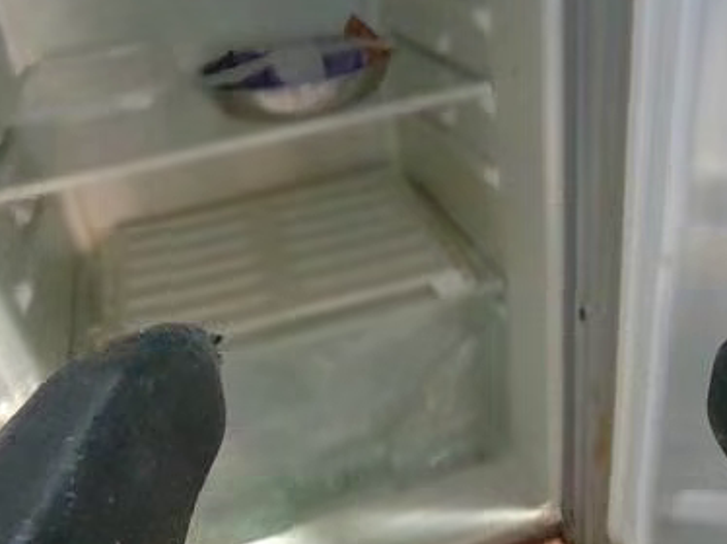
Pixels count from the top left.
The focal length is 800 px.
**Question:** The point at (162, 432) or the bowl near (292, 72): which one is nearer the camera?
**Answer:** The point at (162, 432).

**Question:** How far does the camera sit from the point at (238, 531)?
**Answer:** Around 76.3 centimetres.

**Question:** depth from camera for the point at (380, 342)
**Answer:** Around 70.9 centimetres.

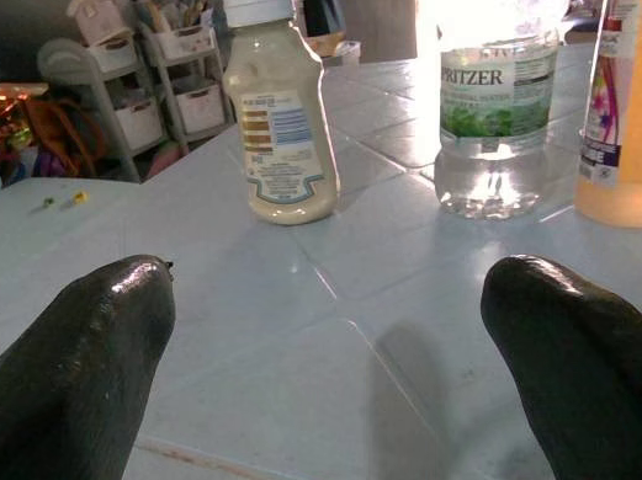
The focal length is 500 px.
**Question:** The point at (518, 272) or the point at (598, 137): which one is nearer the camera?
**Answer:** The point at (518, 272).

**Question:** How far does the camera sit from the cream bottle near (279, 106)?
**Answer:** Around 28.8 centimetres.

**Question:** depth from camera for the point at (528, 21)
**Answer:** Around 24.9 centimetres.

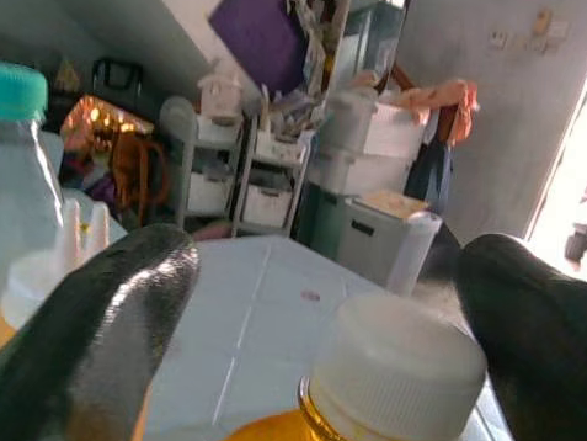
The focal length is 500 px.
**Question:** The point at (320, 291) or the point at (151, 318): which one is nearer the camera?
**Answer:** The point at (151, 318).

**Question:** How far does the camera sit from the white screw cap near (379, 436)?
**Answer:** Around 7.9 centimetres.

**Question:** depth from camera for the point at (471, 365)
**Answer:** Around 8.1 centimetres.

